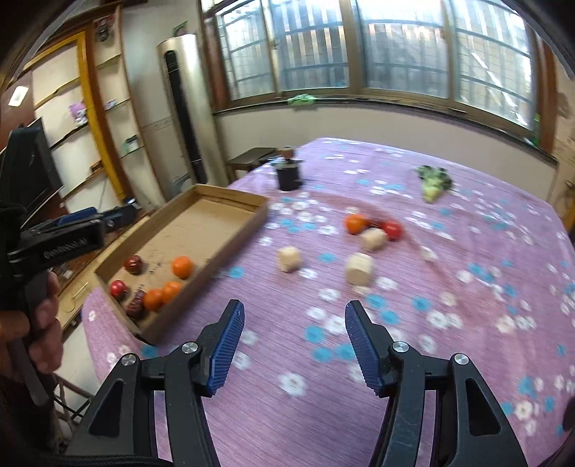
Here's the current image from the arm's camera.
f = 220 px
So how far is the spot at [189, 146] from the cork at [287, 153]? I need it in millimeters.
1669
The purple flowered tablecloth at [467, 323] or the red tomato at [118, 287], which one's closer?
purple flowered tablecloth
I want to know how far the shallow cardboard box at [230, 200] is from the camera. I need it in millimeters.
429
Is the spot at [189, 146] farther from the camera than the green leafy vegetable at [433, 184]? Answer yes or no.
Yes.
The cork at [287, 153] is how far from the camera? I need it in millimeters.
434
